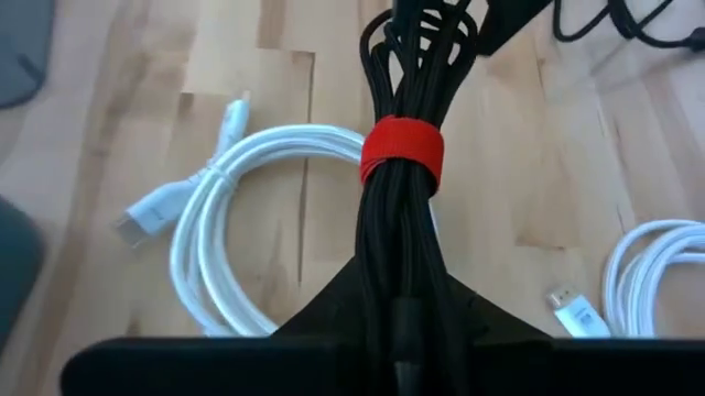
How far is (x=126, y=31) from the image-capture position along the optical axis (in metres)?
0.257

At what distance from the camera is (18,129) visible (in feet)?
0.716

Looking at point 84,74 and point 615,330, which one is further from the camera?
point 84,74

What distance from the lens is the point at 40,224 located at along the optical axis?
0.647 feet

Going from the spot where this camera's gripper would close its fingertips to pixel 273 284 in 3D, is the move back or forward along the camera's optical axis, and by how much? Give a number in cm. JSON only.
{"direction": "forward", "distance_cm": 8.8}

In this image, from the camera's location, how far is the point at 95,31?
0.254 meters

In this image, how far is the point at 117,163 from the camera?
216 mm

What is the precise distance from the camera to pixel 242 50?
0.260 m

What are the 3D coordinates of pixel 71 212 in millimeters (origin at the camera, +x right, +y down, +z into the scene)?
(-162, 6, 201)

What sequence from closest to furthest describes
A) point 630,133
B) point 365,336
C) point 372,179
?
point 365,336
point 372,179
point 630,133

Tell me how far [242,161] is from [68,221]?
103mm

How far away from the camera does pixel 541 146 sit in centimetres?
25.3

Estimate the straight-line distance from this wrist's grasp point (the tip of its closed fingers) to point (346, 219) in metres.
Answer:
0.109

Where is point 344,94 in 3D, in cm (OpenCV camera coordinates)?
(-0.8, -7.7, 25.4)

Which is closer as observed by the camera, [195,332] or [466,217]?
[195,332]

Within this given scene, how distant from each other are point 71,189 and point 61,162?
2.1 centimetres

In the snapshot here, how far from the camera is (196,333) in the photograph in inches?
7.25

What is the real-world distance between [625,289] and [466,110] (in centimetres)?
15.1

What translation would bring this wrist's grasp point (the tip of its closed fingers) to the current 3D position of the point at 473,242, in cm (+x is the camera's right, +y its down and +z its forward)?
(6.2, 0.6, 11.0)

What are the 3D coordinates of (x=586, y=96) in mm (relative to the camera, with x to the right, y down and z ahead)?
(181, -83, 277)

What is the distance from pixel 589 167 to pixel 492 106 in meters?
0.080

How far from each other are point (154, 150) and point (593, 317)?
27.9 centimetres

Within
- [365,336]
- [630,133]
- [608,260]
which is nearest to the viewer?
[365,336]

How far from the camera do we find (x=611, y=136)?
0.264 meters

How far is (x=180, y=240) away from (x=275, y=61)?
0.487 feet

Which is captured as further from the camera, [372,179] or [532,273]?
[532,273]

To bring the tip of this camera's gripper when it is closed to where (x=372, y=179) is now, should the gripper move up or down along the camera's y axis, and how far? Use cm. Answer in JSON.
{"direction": "up", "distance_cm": 2.5}
